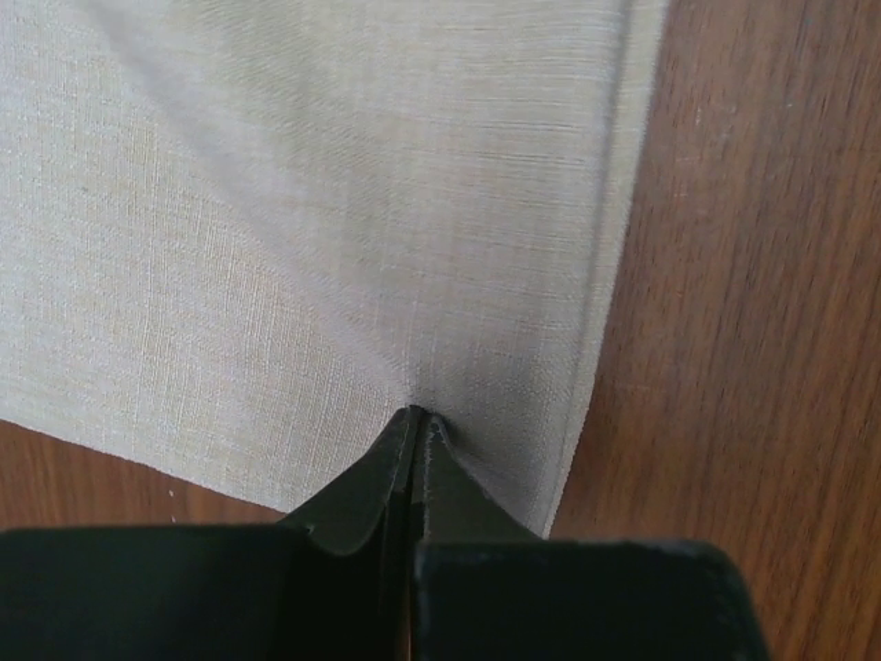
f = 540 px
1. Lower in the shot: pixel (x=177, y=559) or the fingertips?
pixel (x=177, y=559)
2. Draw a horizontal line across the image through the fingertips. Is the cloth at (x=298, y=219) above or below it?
above
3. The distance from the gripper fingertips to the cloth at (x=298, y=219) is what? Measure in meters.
0.064 m
